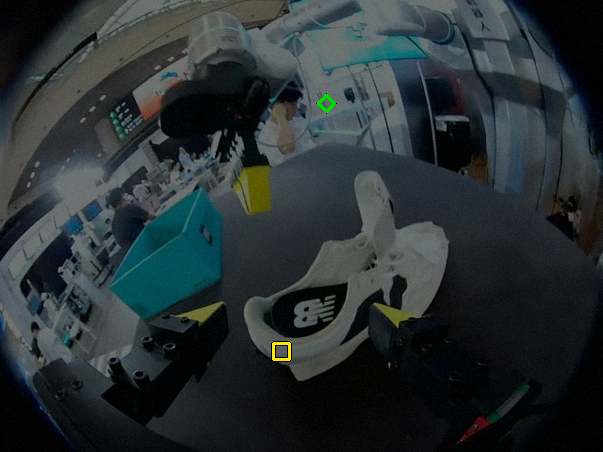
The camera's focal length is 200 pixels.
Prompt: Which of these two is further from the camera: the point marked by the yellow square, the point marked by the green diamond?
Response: The point marked by the green diamond.

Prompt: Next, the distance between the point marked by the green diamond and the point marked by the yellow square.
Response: 5286 mm.

